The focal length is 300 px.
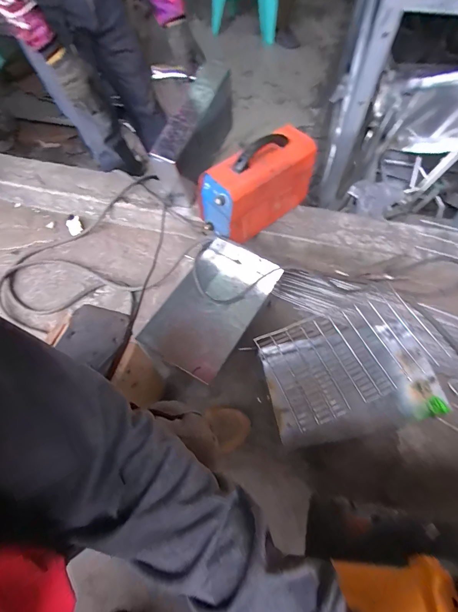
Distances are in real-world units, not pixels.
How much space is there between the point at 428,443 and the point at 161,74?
1.283 metres

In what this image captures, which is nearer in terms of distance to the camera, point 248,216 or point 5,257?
point 248,216

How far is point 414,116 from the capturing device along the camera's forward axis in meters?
1.467

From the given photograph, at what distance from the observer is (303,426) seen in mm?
613

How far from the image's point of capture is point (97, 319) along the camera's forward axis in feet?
1.958

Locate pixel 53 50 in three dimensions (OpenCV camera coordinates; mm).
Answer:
(-436, -635, 739)

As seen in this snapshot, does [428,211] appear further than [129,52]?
Yes

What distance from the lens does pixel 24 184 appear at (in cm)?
107.1

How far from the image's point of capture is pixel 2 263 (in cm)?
106.8

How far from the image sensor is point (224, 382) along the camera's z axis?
820 millimetres

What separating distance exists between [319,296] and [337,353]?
0.288 metres

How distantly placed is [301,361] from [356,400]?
13.5cm

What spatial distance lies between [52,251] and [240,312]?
74.8 centimetres

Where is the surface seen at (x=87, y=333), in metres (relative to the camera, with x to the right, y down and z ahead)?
(-0.283, 0.055, 0.592)

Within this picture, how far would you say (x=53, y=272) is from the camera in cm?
102.7

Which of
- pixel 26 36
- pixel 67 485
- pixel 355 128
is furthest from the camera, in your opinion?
pixel 355 128

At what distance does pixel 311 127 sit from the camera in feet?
6.049

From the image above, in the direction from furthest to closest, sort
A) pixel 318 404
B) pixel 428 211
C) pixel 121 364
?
1. pixel 428 211
2. pixel 318 404
3. pixel 121 364

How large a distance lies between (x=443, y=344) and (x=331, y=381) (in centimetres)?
44.7

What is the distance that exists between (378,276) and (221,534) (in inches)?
34.27

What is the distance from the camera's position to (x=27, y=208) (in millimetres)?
1145

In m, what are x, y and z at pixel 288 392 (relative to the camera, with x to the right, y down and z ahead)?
(0.130, 0.188, 0.645)

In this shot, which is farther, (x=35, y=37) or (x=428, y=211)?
(x=428, y=211)
